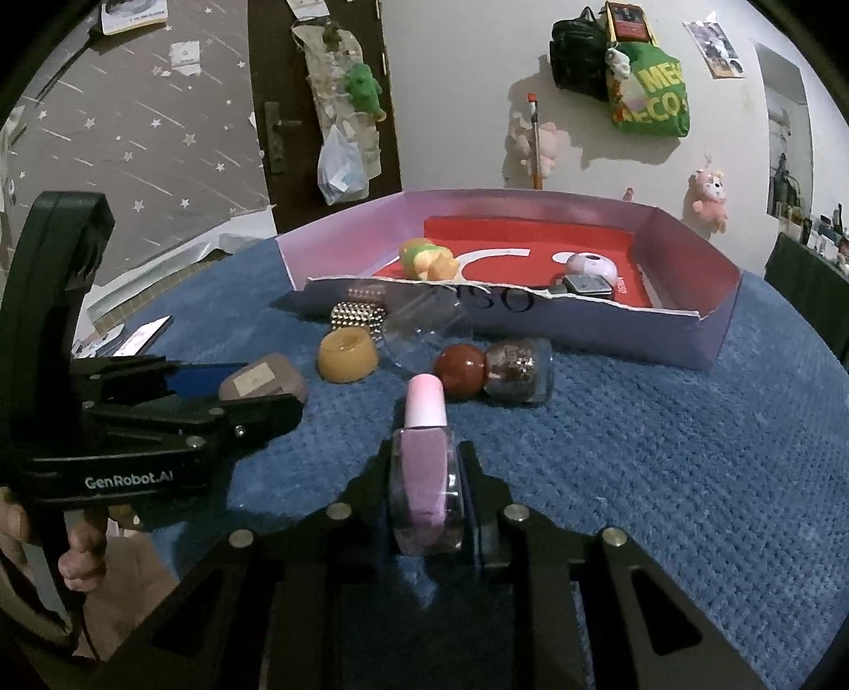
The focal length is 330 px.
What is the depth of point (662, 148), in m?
0.802
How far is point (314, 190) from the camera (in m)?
0.984
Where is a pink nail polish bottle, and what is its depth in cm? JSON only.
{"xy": [425, 497], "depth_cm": 8.7}
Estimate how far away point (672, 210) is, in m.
0.934
